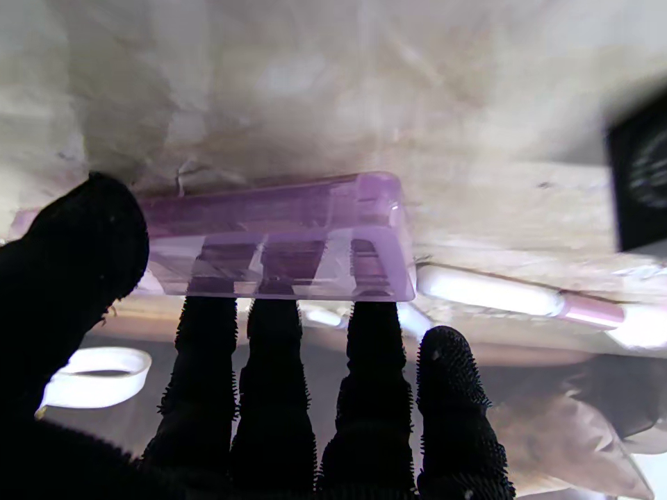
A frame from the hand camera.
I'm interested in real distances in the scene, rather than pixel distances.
distance between the spot at 251,136 and the spot at 262,136 ... 0.2 cm
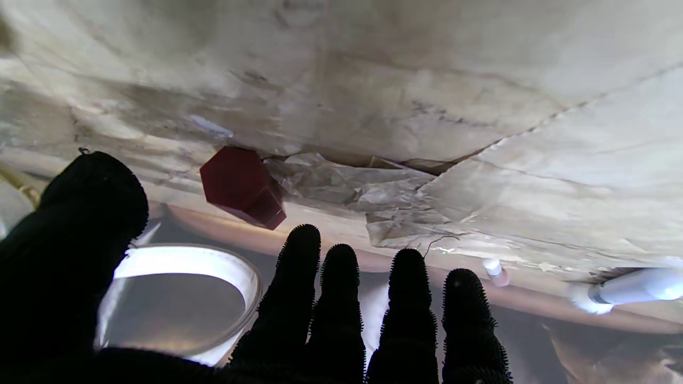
distance between the small dark red box located at 243,188 and the spot at 463,287 ... 9.0 cm
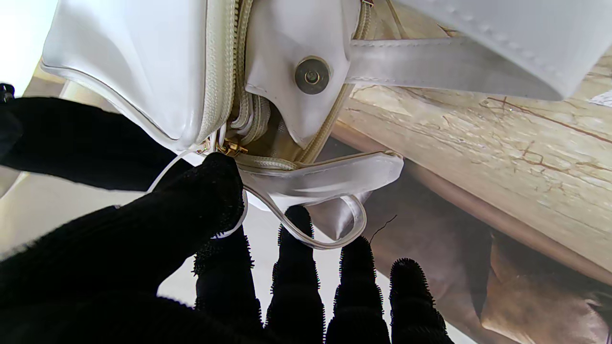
distance between the spot at 498,327 and the spot at 501,259 ... 11.1 cm
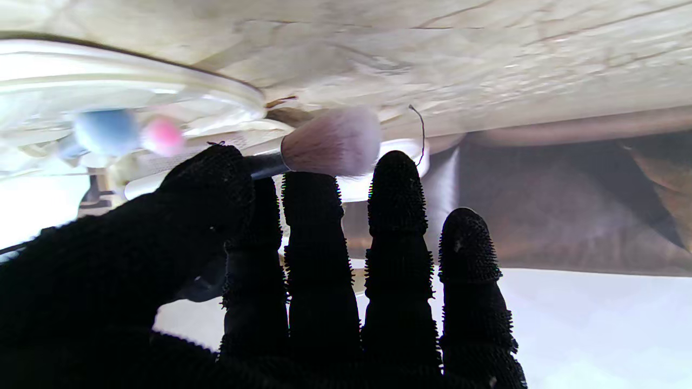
distance between the spot at 460,86 and the spot at 354,56 ... 9.3 cm
